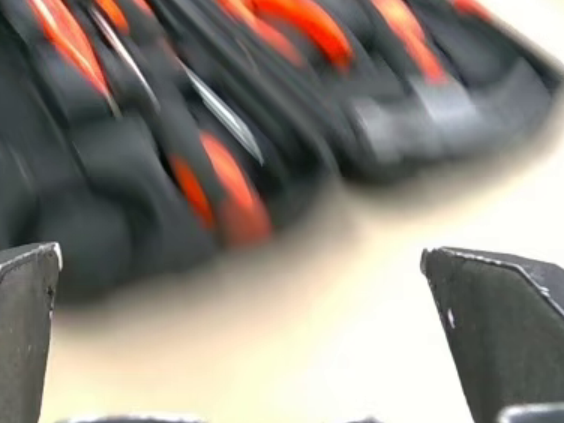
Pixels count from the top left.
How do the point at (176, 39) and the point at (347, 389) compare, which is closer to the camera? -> point at (347, 389)
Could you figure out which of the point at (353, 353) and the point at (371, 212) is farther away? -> point at (371, 212)
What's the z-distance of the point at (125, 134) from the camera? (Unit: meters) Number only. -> 0.253
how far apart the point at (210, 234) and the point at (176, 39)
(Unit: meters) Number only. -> 0.144
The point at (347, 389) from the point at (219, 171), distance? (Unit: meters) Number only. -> 0.097
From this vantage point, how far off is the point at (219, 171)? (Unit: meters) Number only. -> 0.239
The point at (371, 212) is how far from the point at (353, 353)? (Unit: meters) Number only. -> 0.074
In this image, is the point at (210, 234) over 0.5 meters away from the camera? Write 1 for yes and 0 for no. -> 0
